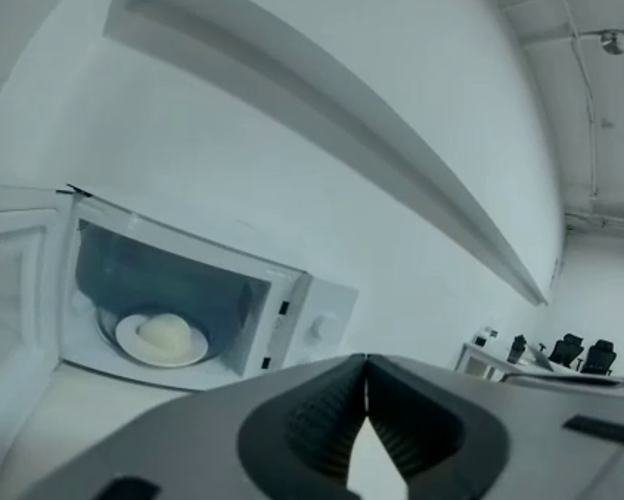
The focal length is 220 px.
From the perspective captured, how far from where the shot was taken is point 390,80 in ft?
1.59

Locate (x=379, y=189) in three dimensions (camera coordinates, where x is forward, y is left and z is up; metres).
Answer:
(0.731, -0.230, 0.213)

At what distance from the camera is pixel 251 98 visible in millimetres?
526

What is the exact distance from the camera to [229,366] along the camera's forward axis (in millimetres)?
368

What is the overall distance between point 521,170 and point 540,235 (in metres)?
1.01

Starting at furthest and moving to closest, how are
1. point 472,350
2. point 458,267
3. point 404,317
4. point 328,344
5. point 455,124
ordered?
1. point 472,350
2. point 458,267
3. point 404,317
4. point 455,124
5. point 328,344

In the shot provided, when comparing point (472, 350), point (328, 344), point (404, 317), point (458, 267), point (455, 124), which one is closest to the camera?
point (328, 344)

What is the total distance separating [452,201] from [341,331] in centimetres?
87.4

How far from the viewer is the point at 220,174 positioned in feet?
1.77

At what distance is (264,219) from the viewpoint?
1.980 ft

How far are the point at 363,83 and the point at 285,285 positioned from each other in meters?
0.51

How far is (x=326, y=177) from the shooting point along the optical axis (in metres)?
0.65

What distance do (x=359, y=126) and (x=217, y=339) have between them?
0.70m

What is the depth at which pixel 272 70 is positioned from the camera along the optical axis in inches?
20.58

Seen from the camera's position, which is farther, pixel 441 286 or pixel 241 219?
pixel 441 286

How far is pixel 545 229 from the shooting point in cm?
148.9

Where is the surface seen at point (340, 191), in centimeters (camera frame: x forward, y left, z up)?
(67.3, -8.2, 18.3)

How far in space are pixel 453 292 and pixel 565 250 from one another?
13.928 feet

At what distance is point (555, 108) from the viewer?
106.8 cm

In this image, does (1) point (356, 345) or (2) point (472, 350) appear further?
(2) point (472, 350)

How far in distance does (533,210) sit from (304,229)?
1.84 m

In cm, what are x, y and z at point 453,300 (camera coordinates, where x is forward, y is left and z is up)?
(107.0, -78.5, -29.5)
